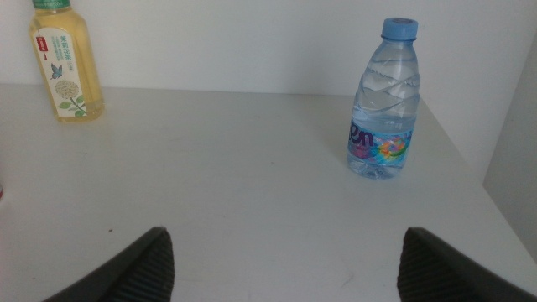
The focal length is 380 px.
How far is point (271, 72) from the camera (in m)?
0.62
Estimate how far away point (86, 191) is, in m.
0.41
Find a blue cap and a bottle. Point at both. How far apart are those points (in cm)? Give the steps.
Blue cap: pixel (399, 28), depth ≈ 34.6 cm
Bottle: pixel (387, 99), depth ≈ 38.1 cm
Difference in the image plane ≈ 5.9 cm
Depth difference = 38.1 - 34.6 = 3.5 cm
Distance = √(difference in the image plane² + depth difference²) = √(5.9² + 3.5²) = 6.9 cm
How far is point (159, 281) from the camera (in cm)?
10.4
